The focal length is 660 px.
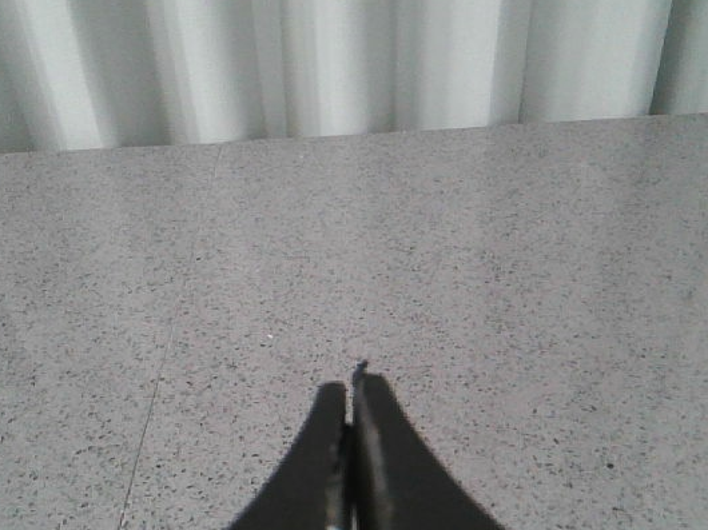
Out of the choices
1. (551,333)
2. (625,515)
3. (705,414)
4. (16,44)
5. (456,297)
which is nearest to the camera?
(625,515)

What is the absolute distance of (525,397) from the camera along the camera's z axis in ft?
1.210

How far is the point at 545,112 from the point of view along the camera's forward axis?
699 mm

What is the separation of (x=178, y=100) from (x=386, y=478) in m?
0.633

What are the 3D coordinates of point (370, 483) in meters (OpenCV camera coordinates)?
(0.002, 0.028, 0.084)

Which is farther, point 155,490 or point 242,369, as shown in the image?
point 242,369

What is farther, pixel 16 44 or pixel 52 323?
pixel 16 44

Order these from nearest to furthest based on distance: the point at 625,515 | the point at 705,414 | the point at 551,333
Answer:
1. the point at 625,515
2. the point at 705,414
3. the point at 551,333

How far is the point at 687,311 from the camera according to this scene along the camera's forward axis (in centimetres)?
42.5

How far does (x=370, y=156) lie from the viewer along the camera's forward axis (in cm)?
61.9

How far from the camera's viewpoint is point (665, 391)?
37.0 centimetres

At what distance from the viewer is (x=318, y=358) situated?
1.304 feet

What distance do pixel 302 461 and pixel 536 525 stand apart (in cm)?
25.5

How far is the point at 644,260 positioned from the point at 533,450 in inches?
7.85

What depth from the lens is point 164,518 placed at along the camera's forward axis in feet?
1.025

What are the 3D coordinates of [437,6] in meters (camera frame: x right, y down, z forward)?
(0.078, -0.243, 0.615)

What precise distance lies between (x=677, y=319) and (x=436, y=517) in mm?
397

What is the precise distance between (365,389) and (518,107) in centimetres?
63.3

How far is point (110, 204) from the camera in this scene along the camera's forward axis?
55.9 centimetres

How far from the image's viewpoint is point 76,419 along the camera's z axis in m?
0.363

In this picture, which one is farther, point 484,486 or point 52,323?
point 52,323

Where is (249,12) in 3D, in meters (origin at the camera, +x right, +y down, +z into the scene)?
(-0.097, -0.233, 0.602)

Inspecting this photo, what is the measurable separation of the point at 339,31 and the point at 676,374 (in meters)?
0.411
